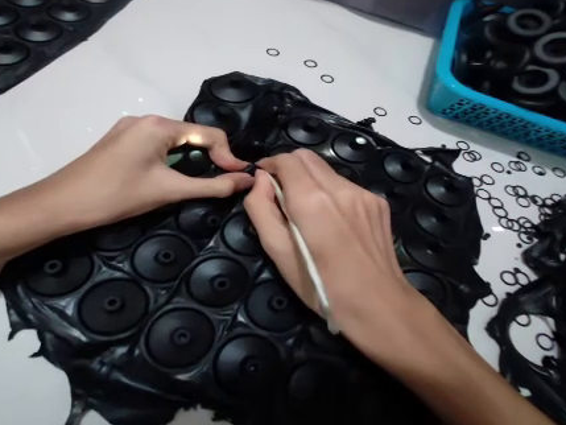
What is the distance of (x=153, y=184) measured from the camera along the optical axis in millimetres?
232

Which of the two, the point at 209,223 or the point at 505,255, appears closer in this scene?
the point at 209,223

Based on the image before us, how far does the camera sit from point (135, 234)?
0.881 ft

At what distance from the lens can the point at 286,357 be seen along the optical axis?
0.878ft

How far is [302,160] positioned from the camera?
24.9cm

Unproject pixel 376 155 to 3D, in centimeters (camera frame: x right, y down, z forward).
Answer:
(7.9, -6.3, 34.4)

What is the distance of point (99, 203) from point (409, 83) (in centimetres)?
33.9

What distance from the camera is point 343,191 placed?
0.750 ft

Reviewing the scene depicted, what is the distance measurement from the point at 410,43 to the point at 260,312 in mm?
399

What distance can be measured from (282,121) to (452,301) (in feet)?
0.674

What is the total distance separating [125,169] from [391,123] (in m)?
0.253

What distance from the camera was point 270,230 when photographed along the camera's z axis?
250 millimetres

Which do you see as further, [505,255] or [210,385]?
[505,255]

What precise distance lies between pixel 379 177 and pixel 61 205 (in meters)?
0.231

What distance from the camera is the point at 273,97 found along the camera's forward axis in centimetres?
31.4

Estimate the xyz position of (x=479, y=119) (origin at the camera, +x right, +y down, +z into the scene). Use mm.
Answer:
(183, -114, 377)

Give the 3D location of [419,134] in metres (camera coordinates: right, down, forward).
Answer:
(0.126, -0.095, 0.375)

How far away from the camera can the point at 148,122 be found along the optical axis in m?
0.224

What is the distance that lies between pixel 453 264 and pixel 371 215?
96mm

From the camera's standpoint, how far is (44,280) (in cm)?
25.0
